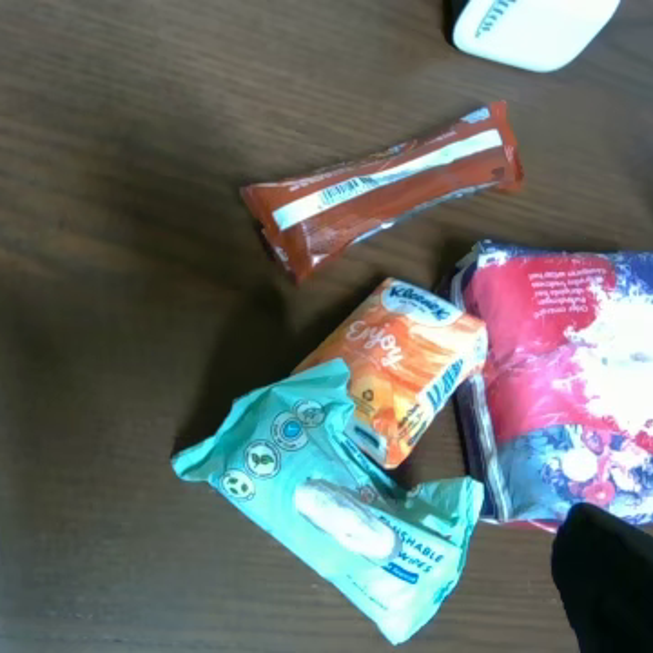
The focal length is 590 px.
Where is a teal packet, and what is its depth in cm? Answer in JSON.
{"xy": [378, 536], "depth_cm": 21.3}
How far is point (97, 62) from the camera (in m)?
0.279
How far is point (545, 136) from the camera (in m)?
0.362
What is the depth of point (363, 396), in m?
0.230
